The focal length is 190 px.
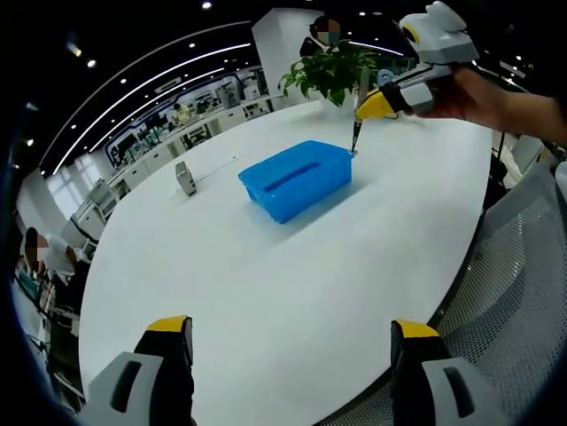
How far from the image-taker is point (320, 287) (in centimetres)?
19.3

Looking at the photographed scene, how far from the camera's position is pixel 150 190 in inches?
22.84

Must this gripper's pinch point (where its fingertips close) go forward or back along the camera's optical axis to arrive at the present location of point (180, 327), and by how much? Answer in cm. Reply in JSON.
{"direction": "back", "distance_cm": 3.8}

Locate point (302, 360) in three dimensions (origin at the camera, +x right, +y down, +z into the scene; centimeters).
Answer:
(0.8, 12.2, 14.2)

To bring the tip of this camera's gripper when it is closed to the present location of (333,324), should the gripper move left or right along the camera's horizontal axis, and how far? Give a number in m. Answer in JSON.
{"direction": "right", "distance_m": 0.035}

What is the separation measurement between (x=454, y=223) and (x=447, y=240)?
0.042m

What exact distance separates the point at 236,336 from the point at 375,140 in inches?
20.30

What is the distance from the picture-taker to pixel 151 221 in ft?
1.290

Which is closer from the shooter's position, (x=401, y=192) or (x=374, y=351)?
(x=374, y=351)

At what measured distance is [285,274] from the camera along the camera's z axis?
0.703ft

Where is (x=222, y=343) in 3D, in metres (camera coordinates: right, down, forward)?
(-0.077, 0.124, 0.166)

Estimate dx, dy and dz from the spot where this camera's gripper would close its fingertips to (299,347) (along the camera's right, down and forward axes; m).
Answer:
(0.001, 0.054, 0.037)

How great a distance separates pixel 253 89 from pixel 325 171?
3124 mm

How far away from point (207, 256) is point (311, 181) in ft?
0.617

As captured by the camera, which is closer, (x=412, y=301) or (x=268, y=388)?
(x=268, y=388)

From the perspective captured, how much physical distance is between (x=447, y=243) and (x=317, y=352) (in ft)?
0.680

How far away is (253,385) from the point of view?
0.425ft

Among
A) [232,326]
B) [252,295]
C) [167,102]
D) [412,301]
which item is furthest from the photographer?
[167,102]

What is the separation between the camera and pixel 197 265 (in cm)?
25.2

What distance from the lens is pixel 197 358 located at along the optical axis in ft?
0.506

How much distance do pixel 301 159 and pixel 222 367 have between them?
1.200ft

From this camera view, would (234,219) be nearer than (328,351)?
No

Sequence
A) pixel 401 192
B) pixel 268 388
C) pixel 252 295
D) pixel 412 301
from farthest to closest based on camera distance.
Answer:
pixel 401 192
pixel 252 295
pixel 412 301
pixel 268 388

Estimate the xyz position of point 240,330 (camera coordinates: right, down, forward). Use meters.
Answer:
(-0.057, 0.109, 0.174)

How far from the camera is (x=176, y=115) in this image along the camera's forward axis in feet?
10.570

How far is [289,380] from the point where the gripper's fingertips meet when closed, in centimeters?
8.1

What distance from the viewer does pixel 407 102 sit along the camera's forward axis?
0.133 metres
